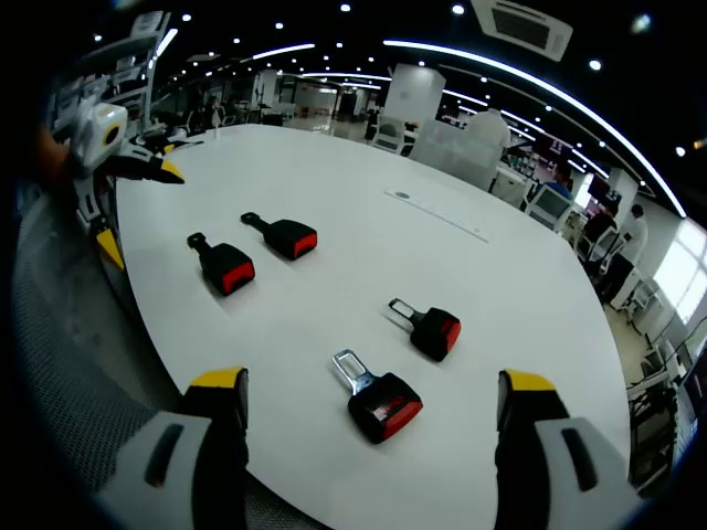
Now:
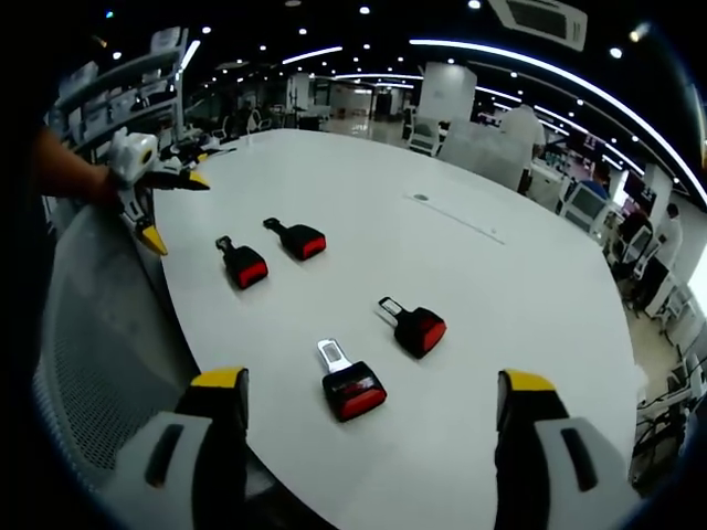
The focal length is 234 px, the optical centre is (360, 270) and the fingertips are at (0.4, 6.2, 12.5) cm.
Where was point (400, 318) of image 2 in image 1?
[414, 321]
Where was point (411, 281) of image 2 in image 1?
[409, 279]
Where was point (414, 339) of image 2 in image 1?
[434, 342]
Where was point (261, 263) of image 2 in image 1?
[247, 263]
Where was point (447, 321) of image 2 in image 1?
[460, 321]
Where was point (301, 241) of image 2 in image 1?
[290, 238]
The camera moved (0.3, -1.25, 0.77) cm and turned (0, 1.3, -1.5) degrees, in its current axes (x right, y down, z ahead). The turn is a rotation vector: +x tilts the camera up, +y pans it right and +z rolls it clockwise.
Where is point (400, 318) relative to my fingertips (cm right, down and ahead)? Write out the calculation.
In image 1: (414, 321)
Lens distortion: small
Corrected for the turn = (414, 321) rotated by (0, -1.3, 1.5) degrees = (407, 322)
Shift in x = 407 - 400 = 7 px, too small to triangulate
Depth by eye ≈ 26.8 cm
Right of the camera ≈ 4.7 cm
Down from the camera ≈ 5.7 cm
Offset = (right, down, depth) - fingertips = (4.7, 5.7, 26.8) - (0.4, 6.2, 12.5) = (4.3, -0.5, 14.3) cm
Is that point where the fingertips would close? no
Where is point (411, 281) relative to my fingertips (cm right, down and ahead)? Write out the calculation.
In image 1: (409, 279)
Lens distortion: small
Corrected for the turn = (409, 279) rotated by (0, -1.3, 1.5) degrees = (403, 280)
Shift in x = 403 - 411 = -8 px, too small to triangulate
Depth by eye ≈ 34.6 cm
Right of the camera = (x - centre x) × depth / focal length = (411 - 360) × 34.6 / 234 = 7.5 cm
Down from the camera = (y - centre y) × depth / focal length = (281 - 270) × 34.6 / 234 = 1.6 cm
Offset = (right, down, depth) - fingertips = (7.5, 1.6, 34.6) - (0.4, 6.2, 12.5) = (7.1, -4.6, 22.1) cm
Is that point where the fingertips would close? no
